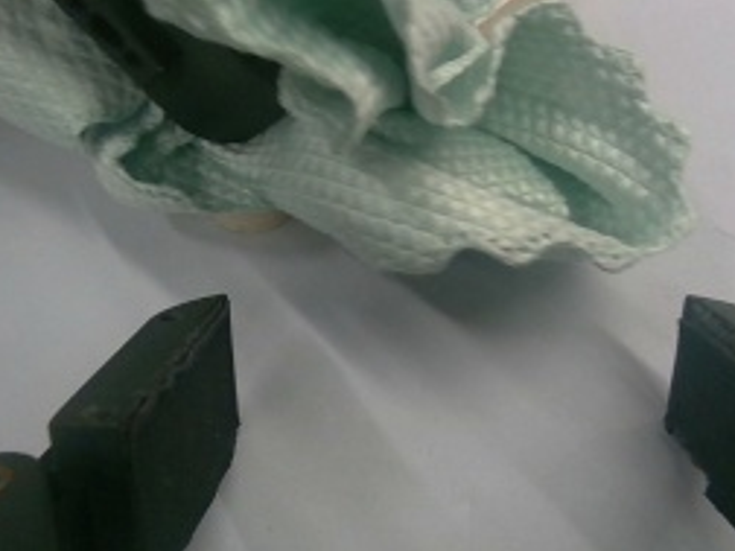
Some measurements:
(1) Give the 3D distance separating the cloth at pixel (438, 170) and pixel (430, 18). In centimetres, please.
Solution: 2.3 centimetres
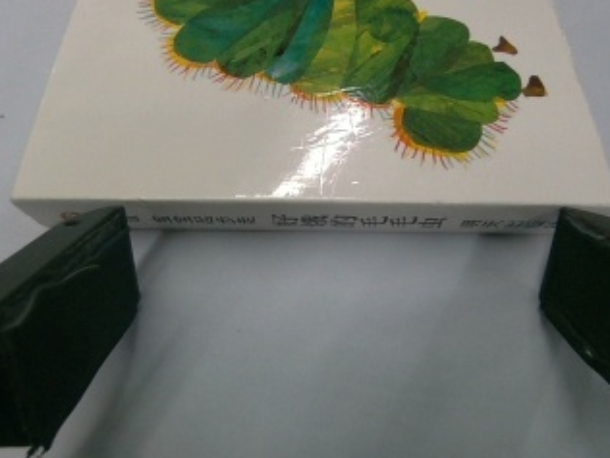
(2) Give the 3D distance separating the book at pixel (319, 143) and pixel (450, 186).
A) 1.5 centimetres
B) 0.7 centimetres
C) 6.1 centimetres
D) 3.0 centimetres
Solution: D
